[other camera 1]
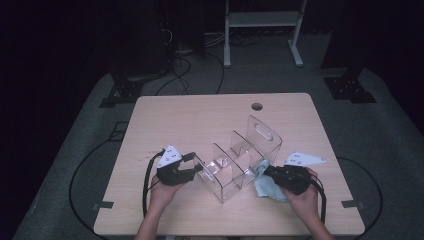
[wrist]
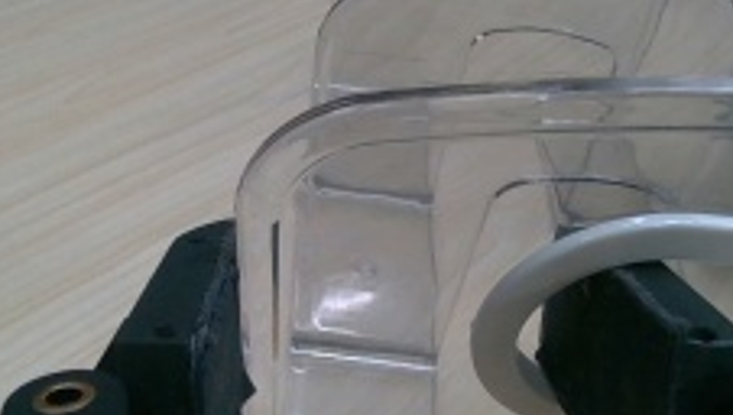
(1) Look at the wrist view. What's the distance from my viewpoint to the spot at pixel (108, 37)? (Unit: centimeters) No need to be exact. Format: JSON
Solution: {"estimate_cm": 37}
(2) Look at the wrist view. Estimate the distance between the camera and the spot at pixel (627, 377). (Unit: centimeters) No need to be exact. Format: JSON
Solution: {"estimate_cm": 8}
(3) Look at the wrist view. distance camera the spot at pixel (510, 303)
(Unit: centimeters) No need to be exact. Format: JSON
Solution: {"estimate_cm": 9}
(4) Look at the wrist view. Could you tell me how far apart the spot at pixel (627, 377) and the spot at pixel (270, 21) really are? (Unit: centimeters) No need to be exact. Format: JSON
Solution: {"estimate_cm": 35}
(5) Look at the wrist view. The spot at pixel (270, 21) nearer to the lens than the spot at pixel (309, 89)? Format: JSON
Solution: {"estimate": false}
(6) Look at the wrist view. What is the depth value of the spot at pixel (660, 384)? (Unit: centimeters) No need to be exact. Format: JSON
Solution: {"estimate_cm": 7}
